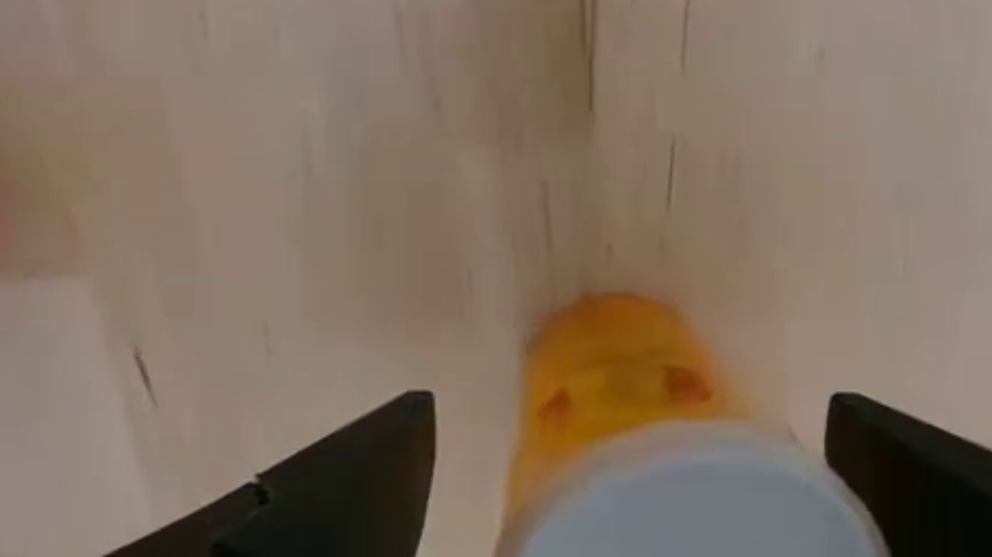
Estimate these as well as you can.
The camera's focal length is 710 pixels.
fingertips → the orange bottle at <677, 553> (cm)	3.1
